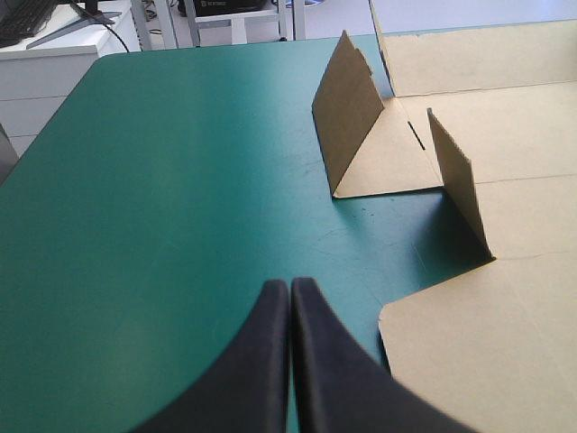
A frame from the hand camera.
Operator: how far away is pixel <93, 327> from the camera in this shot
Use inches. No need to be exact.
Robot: I'd say 13 inches.
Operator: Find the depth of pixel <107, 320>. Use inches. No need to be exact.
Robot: Estimated at 13 inches.
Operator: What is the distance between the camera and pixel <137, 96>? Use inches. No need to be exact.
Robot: Approximately 24 inches.
